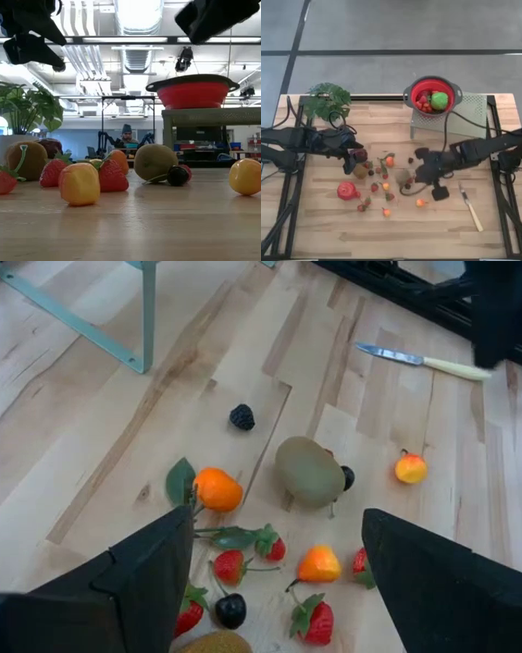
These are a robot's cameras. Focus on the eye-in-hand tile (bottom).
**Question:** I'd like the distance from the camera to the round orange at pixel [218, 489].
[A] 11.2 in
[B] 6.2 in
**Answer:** [A]

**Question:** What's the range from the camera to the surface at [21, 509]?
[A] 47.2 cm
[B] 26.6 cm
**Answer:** [B]

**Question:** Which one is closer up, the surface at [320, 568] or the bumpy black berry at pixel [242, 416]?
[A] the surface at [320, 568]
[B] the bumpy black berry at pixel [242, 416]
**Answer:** [A]

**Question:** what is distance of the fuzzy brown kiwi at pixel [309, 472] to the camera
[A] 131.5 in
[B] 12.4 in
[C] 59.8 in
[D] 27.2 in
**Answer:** [B]

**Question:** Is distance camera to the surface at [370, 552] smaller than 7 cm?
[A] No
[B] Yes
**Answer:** [A]

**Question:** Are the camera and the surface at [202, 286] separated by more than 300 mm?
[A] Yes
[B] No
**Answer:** [A]

